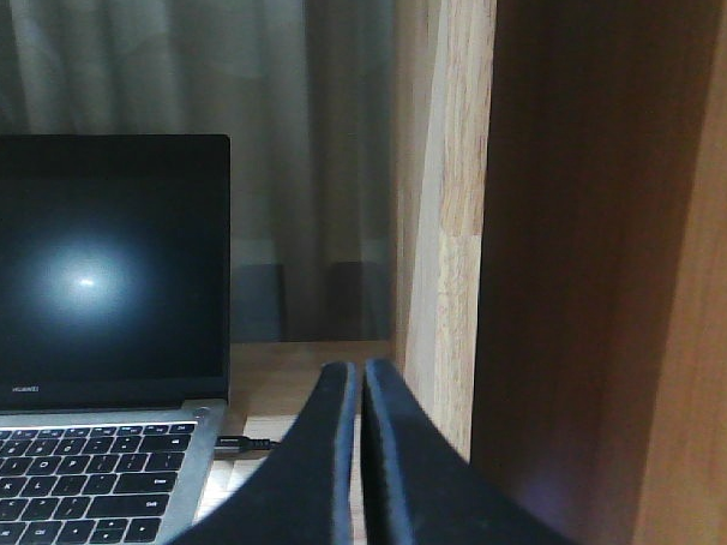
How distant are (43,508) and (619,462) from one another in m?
0.346

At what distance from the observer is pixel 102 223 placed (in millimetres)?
475

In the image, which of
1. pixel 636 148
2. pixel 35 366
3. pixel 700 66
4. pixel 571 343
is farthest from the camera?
pixel 35 366

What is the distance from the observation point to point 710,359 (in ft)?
0.920

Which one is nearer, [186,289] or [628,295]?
[628,295]

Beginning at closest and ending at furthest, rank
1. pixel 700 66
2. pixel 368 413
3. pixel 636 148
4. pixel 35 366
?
1. pixel 368 413
2. pixel 700 66
3. pixel 636 148
4. pixel 35 366

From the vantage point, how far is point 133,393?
0.469 metres

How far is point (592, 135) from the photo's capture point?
38.9cm

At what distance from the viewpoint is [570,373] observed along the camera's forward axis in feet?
1.396

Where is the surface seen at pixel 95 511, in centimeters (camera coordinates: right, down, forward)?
(-15.9, 14.2, 35.7)

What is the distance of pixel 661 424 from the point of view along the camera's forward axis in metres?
0.316

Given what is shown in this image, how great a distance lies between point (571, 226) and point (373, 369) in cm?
33.9

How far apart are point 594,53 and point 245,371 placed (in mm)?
369

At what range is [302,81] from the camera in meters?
0.605

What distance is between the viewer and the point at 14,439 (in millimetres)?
426

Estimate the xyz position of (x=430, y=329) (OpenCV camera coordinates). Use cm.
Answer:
(2.9, 2.5, 26.1)

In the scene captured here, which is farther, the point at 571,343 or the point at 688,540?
the point at 571,343

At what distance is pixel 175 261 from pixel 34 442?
16.2 cm

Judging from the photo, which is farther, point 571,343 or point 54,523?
point 571,343

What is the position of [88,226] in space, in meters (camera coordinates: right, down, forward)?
(-0.220, -0.037, 0.475)

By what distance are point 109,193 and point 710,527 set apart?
45.0 centimetres

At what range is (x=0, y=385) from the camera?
1.527 ft

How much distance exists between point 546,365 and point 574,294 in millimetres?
77
